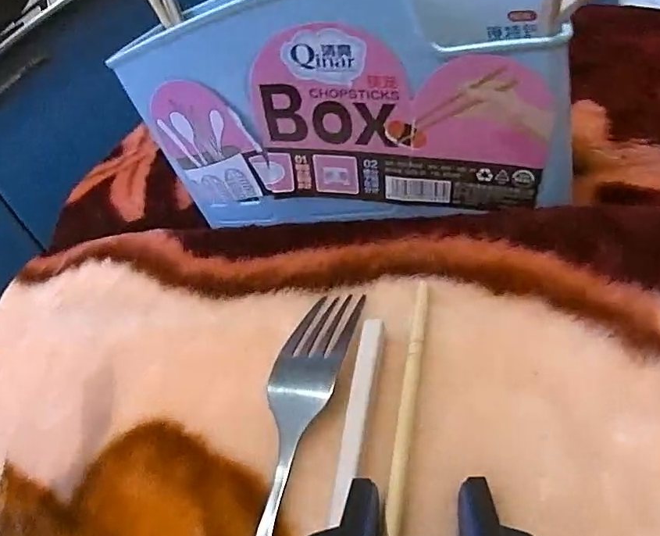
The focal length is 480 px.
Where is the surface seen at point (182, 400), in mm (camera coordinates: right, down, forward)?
(-57, 47, 171)

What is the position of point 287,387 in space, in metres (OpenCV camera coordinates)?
(-0.014, 0.037, 0.149)

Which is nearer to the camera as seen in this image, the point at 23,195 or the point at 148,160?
the point at 148,160

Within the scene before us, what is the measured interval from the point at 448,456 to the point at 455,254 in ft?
0.257

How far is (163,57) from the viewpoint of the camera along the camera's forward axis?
0.179 metres

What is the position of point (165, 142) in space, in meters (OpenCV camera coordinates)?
(-0.081, -0.063, 0.219)

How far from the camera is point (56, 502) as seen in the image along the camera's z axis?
0.534 ft

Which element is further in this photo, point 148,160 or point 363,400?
point 148,160

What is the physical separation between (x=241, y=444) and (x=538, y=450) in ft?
0.305

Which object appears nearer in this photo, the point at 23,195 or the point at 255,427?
the point at 255,427

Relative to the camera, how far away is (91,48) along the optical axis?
23.98 inches

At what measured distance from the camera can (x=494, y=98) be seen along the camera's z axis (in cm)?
15.2

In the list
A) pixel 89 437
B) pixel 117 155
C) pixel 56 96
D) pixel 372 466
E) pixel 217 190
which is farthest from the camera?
pixel 56 96

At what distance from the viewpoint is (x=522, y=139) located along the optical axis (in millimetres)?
161

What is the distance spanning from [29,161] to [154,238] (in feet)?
1.769

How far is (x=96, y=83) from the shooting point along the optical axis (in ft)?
2.098

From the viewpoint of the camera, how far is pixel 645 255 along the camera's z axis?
0.462 feet

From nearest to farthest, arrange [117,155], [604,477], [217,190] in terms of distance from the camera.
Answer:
1. [604,477]
2. [217,190]
3. [117,155]

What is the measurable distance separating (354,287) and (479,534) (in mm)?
107

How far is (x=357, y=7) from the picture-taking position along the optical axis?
0.463 ft

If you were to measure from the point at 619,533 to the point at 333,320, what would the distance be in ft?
0.370

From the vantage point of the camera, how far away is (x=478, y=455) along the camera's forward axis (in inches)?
4.57

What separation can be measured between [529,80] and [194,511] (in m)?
0.179
